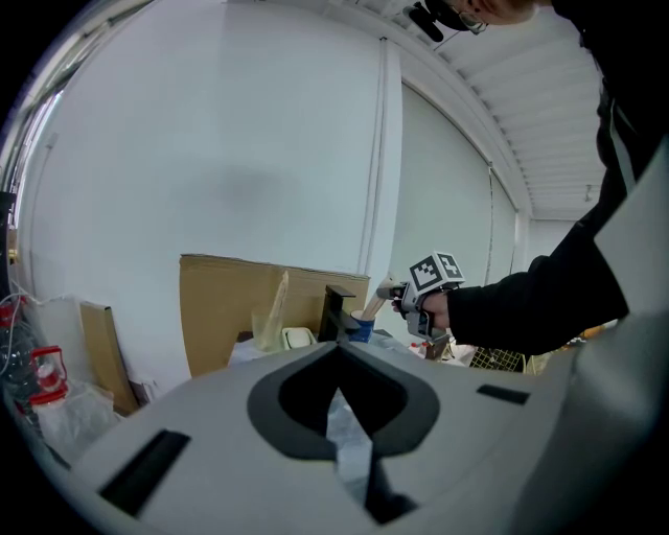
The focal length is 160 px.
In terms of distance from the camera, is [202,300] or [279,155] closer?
[202,300]

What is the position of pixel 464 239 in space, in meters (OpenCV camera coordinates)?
(1.140, -0.235, 1.154)

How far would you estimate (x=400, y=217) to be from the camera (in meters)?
0.845

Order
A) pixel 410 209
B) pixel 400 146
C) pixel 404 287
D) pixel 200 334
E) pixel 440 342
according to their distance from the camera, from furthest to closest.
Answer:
pixel 440 342 → pixel 410 209 → pixel 400 146 → pixel 200 334 → pixel 404 287

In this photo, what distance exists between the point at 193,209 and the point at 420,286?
61.8cm

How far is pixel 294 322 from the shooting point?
47.0 centimetres

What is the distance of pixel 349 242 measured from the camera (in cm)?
55.2

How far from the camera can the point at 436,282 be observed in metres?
0.243

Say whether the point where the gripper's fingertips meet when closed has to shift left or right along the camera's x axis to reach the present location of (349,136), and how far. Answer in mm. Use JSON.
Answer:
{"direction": "right", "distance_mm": 47}

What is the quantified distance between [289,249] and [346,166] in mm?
367

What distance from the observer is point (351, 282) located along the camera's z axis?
1.730ft

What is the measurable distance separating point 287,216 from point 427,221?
0.894m

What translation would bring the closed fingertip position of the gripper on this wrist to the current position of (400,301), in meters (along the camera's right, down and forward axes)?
(0.138, 0.025, 0.221)

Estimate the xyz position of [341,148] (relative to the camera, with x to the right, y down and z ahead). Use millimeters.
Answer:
(22, -438, 506)

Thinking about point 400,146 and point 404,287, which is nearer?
point 404,287

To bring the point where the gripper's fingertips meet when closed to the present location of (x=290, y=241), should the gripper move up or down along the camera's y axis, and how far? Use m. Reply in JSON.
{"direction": "up", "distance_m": 0.130}

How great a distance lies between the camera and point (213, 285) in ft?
1.267

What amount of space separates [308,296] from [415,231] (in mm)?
777

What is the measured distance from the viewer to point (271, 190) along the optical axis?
0.439 m

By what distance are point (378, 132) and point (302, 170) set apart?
0.411 m

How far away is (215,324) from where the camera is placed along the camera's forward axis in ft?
1.287

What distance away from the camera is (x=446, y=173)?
0.995 meters

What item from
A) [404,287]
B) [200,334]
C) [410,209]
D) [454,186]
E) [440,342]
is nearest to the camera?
[404,287]

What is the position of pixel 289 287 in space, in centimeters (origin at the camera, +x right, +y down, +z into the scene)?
(-14.0, 6.5, 46.0)

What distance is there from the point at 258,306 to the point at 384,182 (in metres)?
0.623

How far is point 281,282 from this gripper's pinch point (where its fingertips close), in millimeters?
252

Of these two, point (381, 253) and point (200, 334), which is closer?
point (200, 334)
